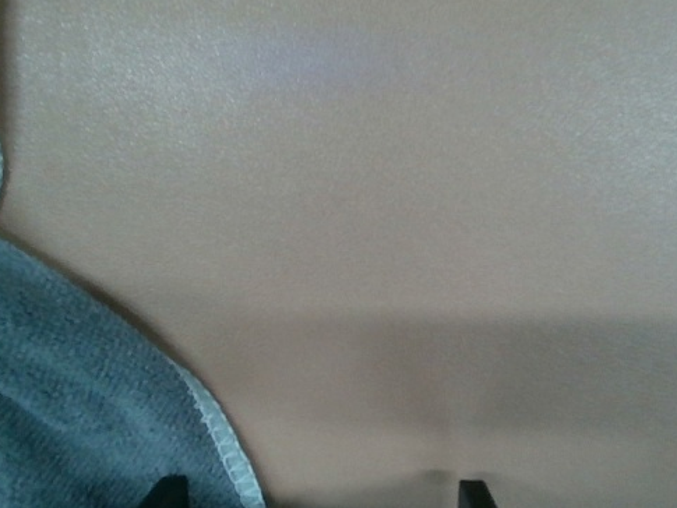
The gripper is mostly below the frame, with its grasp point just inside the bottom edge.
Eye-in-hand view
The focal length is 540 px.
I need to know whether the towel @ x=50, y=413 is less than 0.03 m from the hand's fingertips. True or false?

False

